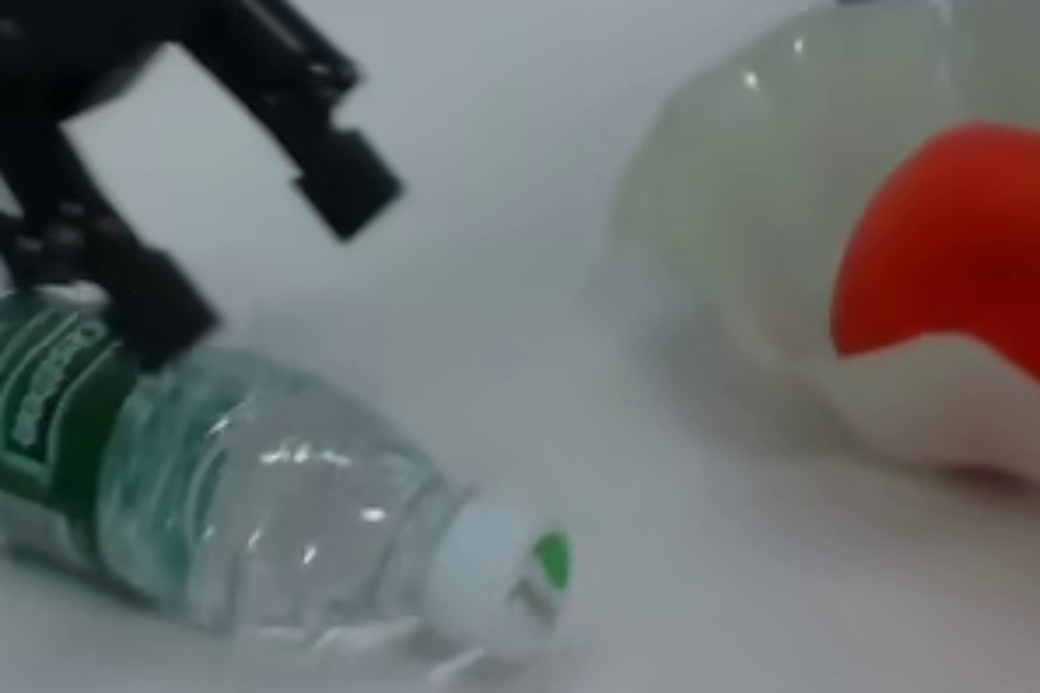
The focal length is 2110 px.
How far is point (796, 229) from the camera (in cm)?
57.4
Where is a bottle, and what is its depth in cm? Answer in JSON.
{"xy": [222, 488], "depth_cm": 45.7}
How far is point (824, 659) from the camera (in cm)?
45.7
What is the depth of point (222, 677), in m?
0.476
